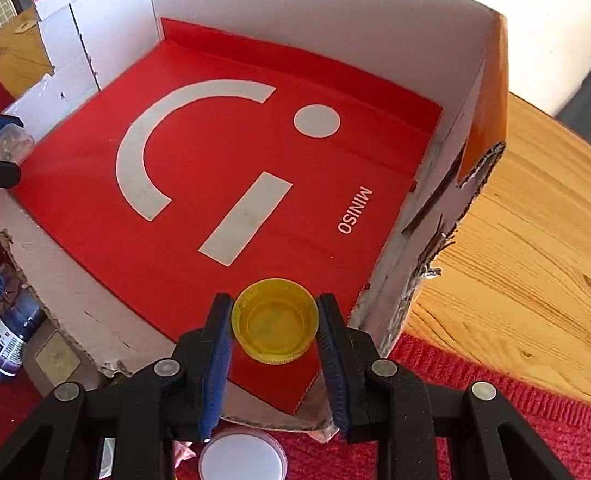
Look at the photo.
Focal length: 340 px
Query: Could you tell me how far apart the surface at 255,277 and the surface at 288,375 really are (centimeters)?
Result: Around 5.4 centimeters.
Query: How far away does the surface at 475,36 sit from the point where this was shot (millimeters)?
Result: Around 157 millimeters.
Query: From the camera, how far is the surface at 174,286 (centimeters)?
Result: Around 16.9 centimeters.
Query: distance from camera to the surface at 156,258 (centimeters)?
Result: Around 17.6 centimeters.
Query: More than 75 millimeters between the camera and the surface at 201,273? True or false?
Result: True.
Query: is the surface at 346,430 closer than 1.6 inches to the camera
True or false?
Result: False.
